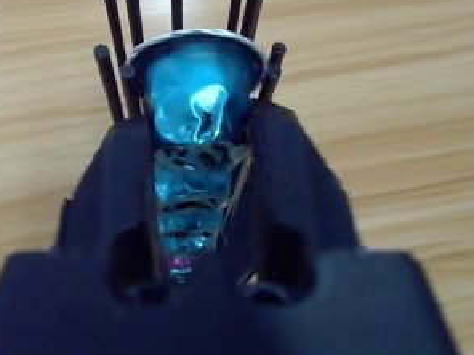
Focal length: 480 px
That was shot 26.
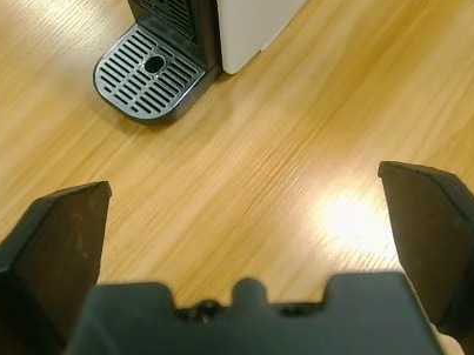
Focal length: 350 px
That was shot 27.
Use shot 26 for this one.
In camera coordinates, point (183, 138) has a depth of 12.3 cm.
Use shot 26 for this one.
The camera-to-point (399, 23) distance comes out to 37.7 cm.
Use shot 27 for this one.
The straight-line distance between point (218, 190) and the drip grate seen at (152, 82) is 11.0 cm.
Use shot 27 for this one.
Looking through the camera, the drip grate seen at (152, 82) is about 31.4 cm away.
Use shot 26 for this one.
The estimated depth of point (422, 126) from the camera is 34.6 cm.
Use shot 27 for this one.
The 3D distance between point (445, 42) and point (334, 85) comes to 12.4 cm.
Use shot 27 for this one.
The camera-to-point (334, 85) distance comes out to 34.2 cm.
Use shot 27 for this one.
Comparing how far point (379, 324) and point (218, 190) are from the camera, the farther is point (218, 190).
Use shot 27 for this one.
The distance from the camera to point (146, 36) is 32.8 cm.
